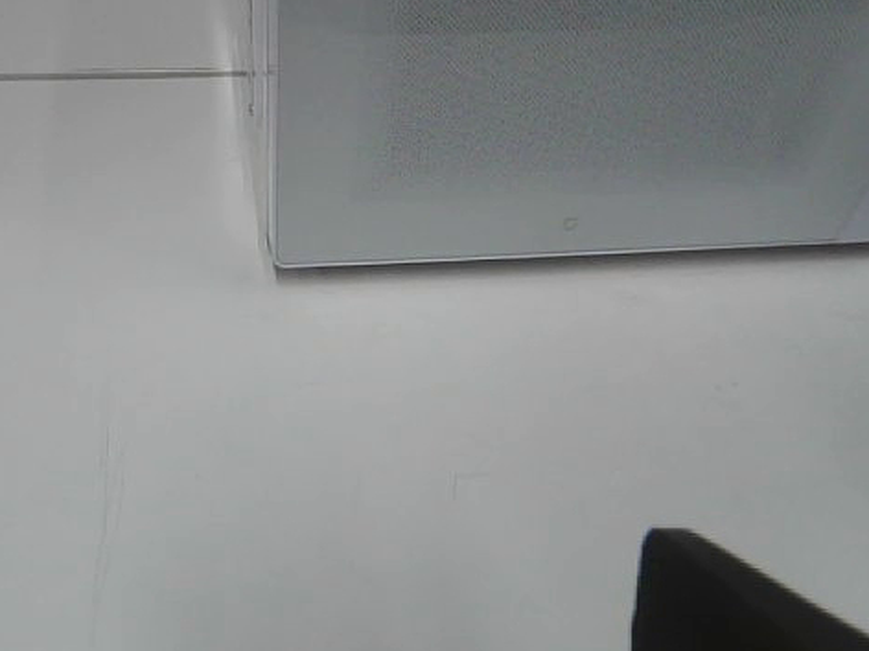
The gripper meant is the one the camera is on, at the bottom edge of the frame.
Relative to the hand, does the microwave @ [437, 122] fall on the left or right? The microwave @ [437, 122]? right.
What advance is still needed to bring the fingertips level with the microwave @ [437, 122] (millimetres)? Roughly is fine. About 387 mm.
